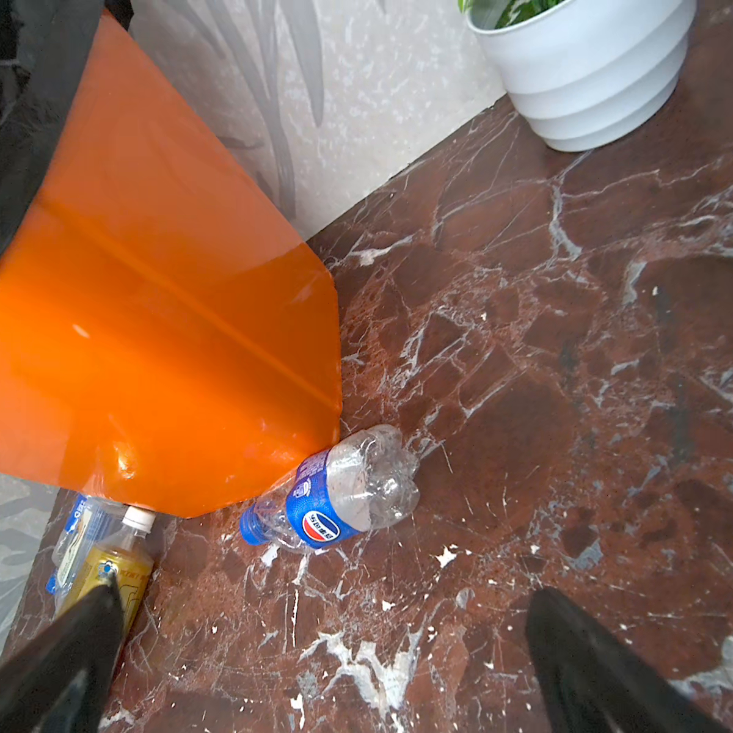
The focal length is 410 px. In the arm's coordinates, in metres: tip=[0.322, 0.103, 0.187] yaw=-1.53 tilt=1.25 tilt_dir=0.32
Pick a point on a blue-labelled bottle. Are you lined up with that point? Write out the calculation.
Blue-labelled bottle: pixel (337, 501)
Where the gripper would land, going straight down: (548, 665)
Gap right in the picture ≈ -0.090 m
Gap up in the picture ≈ 0.088 m
Picture right, in the arm's axes = (cos(yaw), sin(yaw)) = (cos(-1.53), sin(-1.53)) = (0.041, -0.999)
Picture up, in the arm's axes = (-sin(yaw), cos(yaw)) = (0.999, 0.041)
Move = gap right × picture right + gap up × picture up = -0.090 × (0.041, -0.999) + 0.088 × (0.999, 0.041) = (0.084, 0.094) m
New position = tip + move = (0.322, 0.103) + (0.084, 0.094) = (0.406, 0.197) m
Length of the move = √(0.084² + 0.094²) = 0.126 m
Lined up (within 0.02 m)? 0.126 ≥ 0.02, so no
